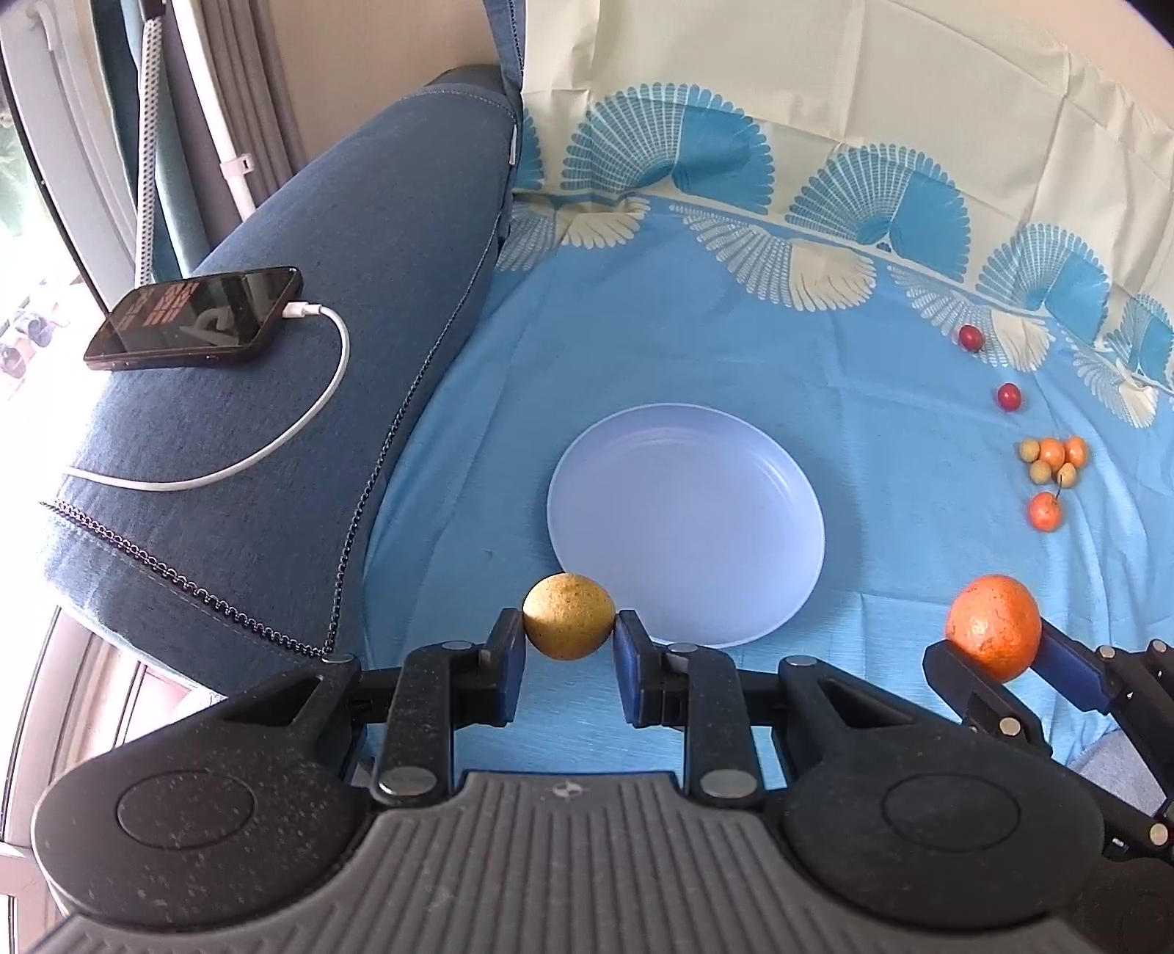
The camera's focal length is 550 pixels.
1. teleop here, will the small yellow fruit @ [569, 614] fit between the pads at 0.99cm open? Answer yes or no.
No
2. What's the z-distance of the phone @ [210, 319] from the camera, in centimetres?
26
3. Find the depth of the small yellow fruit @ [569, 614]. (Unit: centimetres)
13
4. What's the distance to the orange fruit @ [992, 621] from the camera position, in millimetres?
135
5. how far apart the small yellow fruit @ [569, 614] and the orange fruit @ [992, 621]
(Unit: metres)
0.14
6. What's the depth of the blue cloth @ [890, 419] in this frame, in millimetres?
461
